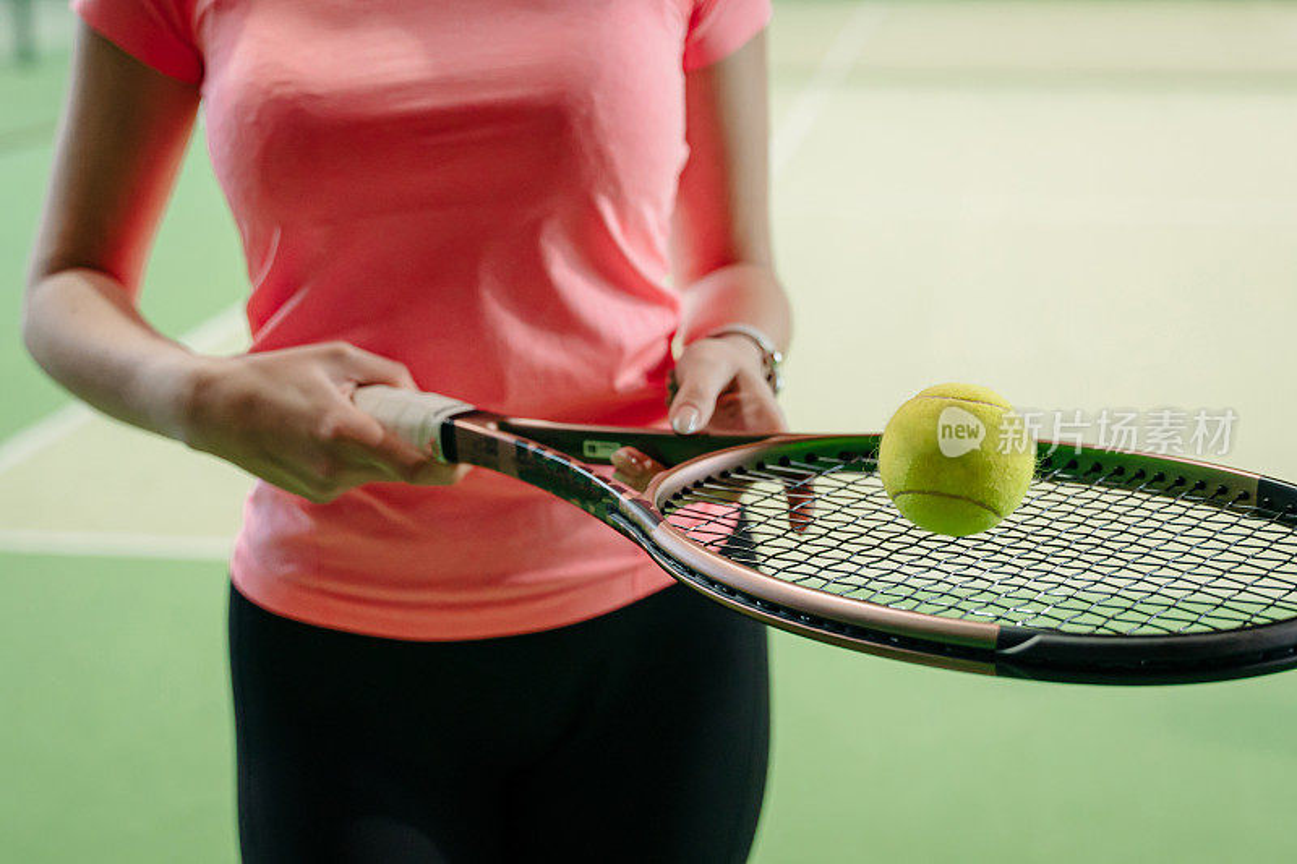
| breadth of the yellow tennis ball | 67 mm |
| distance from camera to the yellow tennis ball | 967 mm |
